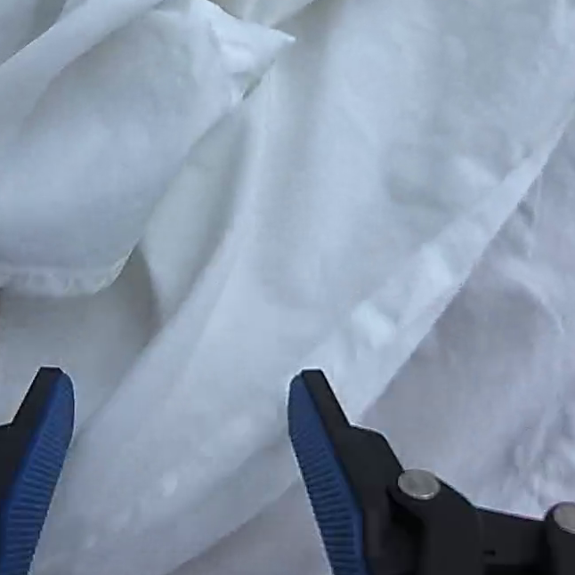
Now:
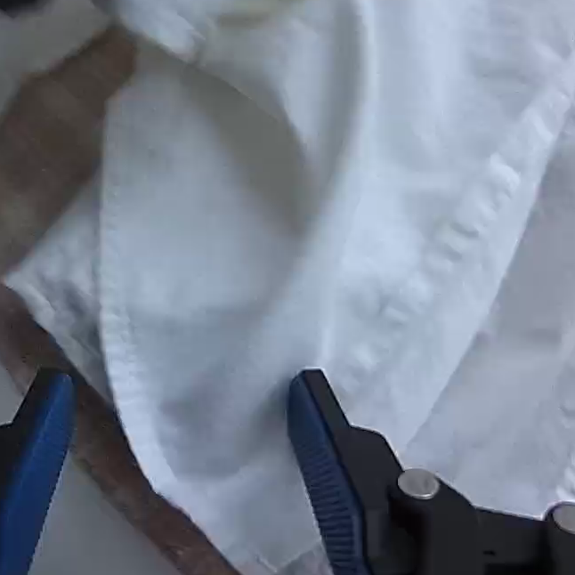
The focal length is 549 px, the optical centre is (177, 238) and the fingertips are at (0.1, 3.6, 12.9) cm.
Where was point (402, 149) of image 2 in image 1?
[274, 285]
